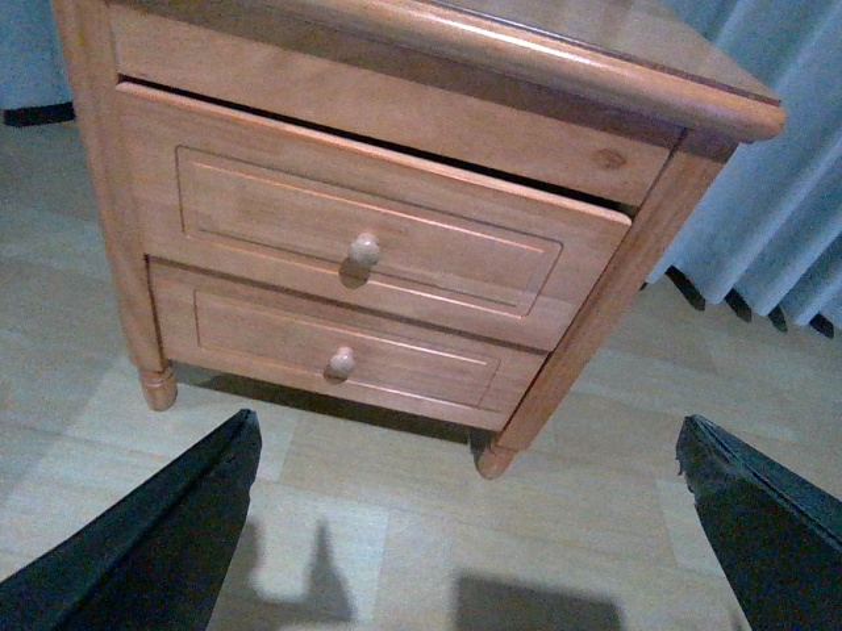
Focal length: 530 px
Query: lateral offset of the drawer at [238, 197] from the end effector's fingertips. (Unit: centimeters)
Result: Laterally, the drawer at [238, 197] lies away from the gripper tips by 14.1 cm left.
Query: lateral offset of the nightstand at [632, 276] from the end effector's fingertips. (Unit: centimeters)
Result: Laterally, the nightstand at [632, 276] lies away from the gripper tips by 15.3 cm right.
Query: tcp to the nightstand at [632, 276] along the approach axis, how far
(Unit: centimeters)
Result: Counting only the direction the gripper points, the nightstand at [632, 276] is ahead of the jaw tips by 28.6 cm.
Query: Along the line the hand is pointing, how far ahead of the fingertips does the drawer at [238, 197] lie? (Unit: centimeters)
Result: The forward distance from the fingertips along the gripper's axis to the drawer at [238, 197] is 29.9 cm.
